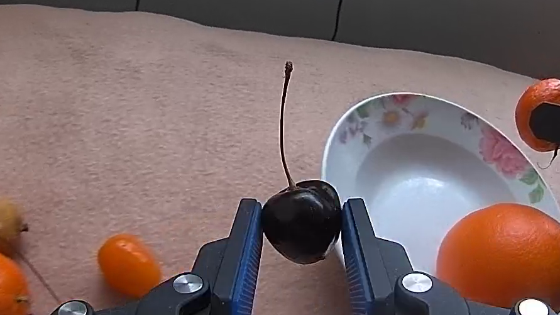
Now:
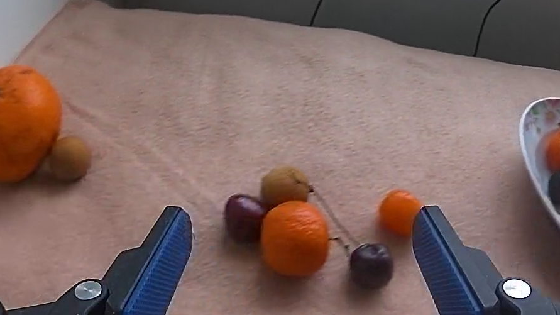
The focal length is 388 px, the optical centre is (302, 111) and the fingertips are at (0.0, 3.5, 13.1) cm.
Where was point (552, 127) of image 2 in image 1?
[392, 133]
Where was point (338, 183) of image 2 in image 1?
[66, 218]
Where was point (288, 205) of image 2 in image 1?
out of view
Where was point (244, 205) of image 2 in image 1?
out of view
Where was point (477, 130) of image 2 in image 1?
[281, 138]
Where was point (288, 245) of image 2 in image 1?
out of view
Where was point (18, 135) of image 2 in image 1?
out of view
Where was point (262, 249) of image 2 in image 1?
out of view
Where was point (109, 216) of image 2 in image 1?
out of view
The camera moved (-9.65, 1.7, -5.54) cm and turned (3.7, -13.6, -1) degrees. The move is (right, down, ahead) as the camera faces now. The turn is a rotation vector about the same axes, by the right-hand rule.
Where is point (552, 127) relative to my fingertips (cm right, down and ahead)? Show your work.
Same point in image 1: (392, 133)
Lens distortion: too large to triangulate
Depth ≈ 27.5 cm
Right of the camera ≈ 20.9 cm
Down from the camera ≈ 1.3 cm
Offset = (right, down, depth) - fingertips = (20.9, 1.3, 27.5) - (0.0, 3.5, 13.1) = (20.9, -2.2, 14.4) cm
Between the fingers? no
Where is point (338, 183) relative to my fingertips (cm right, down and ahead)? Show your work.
Same point in image 1: (66, 218)
Lens distortion: too large to triangulate
Depth ≈ 22.9 cm
Right of the camera = (x - centre x) · depth / focal length = (338 - 302) · 22.9 / 388 = 2.1 cm
Down from the camera = (y - centre y) · depth / focal length = (183 - 111) · 22.9 / 388 = 4.2 cm
Offset = (right, down, depth) - fingertips = (2.1, 4.2, 22.9) - (0.0, 3.5, 13.1) = (2.1, 0.7, 9.8) cm
Between the fingers? no
